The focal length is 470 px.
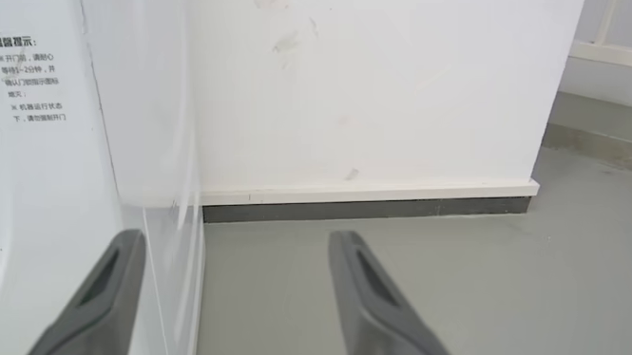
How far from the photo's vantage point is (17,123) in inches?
9.84

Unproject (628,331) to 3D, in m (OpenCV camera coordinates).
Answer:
(0.477, 0.239, 0.785)

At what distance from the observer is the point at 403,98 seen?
938 mm

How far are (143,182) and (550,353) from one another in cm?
65.9

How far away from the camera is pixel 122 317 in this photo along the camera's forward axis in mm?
85

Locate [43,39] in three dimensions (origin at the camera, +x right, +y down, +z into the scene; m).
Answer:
(-0.143, -0.074, 0.233)

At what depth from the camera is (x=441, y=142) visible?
3.242ft

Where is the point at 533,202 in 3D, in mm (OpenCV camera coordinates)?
(467, 58, 1117)

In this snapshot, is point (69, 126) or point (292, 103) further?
point (292, 103)

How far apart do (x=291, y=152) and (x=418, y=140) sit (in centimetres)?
24.9

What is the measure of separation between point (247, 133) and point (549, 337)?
24.22 inches

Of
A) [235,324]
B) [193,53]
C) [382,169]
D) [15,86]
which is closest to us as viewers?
[15,86]

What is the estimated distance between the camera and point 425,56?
2.977 ft

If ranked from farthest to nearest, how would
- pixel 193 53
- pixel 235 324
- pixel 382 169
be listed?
1. pixel 382 169
2. pixel 193 53
3. pixel 235 324

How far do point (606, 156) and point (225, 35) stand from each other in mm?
1032

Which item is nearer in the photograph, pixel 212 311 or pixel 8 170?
pixel 8 170

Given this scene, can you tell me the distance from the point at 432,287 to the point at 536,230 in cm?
29.8

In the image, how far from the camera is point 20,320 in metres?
0.318

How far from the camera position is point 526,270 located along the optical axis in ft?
2.987

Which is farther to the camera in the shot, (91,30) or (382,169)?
(382,169)

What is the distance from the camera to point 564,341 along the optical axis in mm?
761

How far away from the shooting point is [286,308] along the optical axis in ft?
2.591

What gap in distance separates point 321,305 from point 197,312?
217mm
